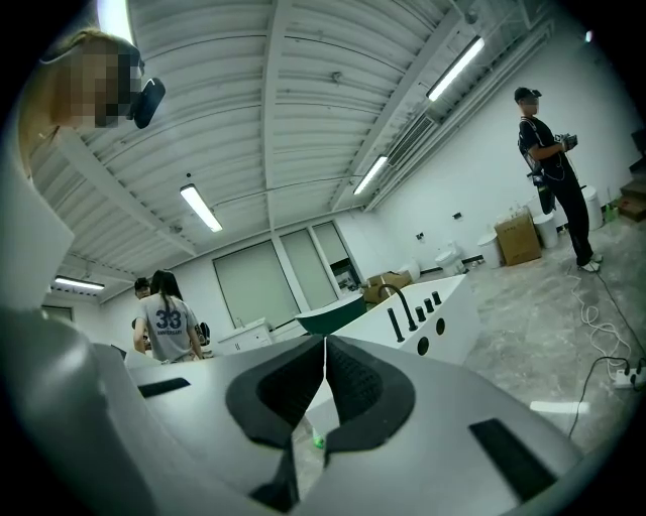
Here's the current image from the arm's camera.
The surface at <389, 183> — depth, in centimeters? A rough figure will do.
I'd say 351 centimeters.
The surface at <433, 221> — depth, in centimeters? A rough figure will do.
I'd say 322 centimeters.
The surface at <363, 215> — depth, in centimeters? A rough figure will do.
I'd say 481 centimeters.
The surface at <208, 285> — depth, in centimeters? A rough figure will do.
I'd say 307 centimeters.
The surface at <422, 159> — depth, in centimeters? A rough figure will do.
I'd say 280 centimeters.
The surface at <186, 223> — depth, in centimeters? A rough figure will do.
I'd say 215 centimeters.
